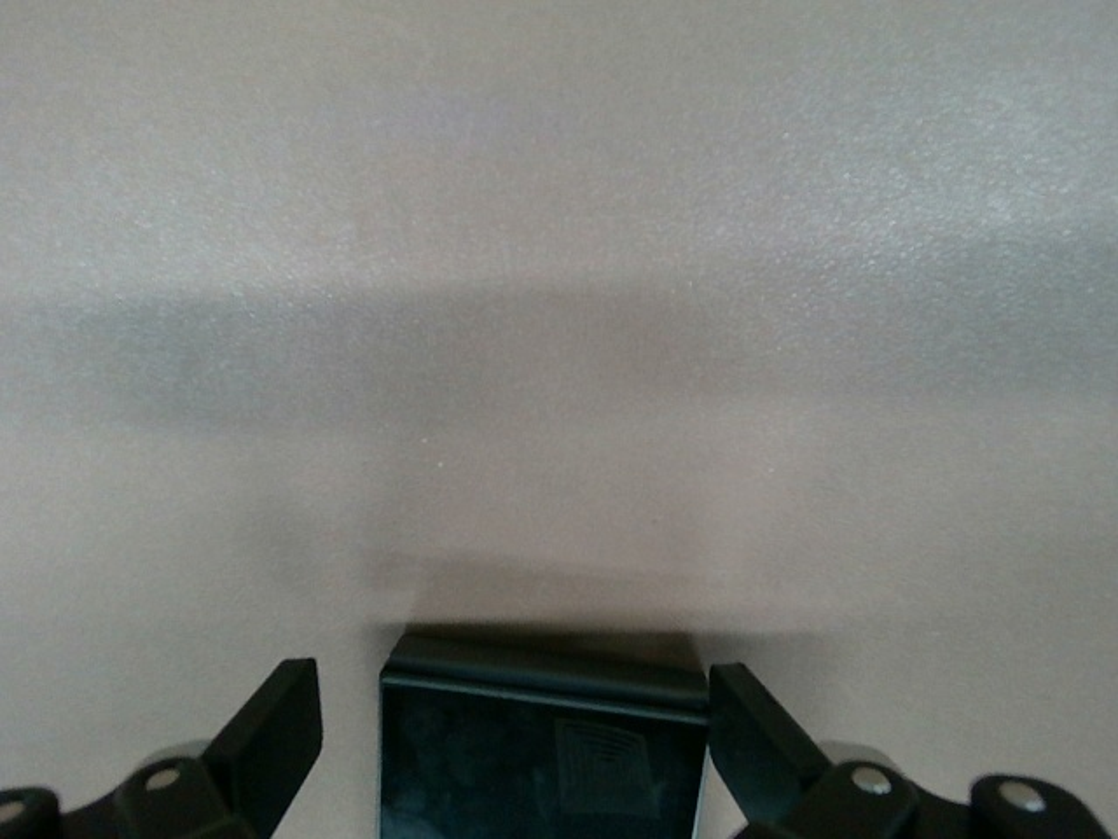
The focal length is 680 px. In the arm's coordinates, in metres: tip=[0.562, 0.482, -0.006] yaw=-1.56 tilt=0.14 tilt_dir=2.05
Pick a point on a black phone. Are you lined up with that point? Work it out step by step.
Black phone: pixel (545, 734)
Where the gripper would land: (518, 668)
Offset right in the image ≈ 0.010 m
Offset up in the image ≈ -0.001 m
Image right, in the arm's axes = (cos(yaw), sin(yaw)) = (cos(-1.56), sin(-1.56)) = (0.011, -1.000)
Image up, in the arm's axes = (-sin(yaw), cos(yaw)) = (1.000, 0.011)
Move = offset right × image right + offset up × image up = 0.010 × (0.011, -1.000) + (-0.001) × (1.000, 0.011) = (-0.001, -0.010) m
Goal = tip + move = (0.562, 0.482) + (-0.001, -0.010) = (0.561, 0.472) m
Length of the move = √((-0.001)² + (-0.010)²) = 0.010 m
Lined up (within 0.02 m)? 0.010 < 0.02, so yes
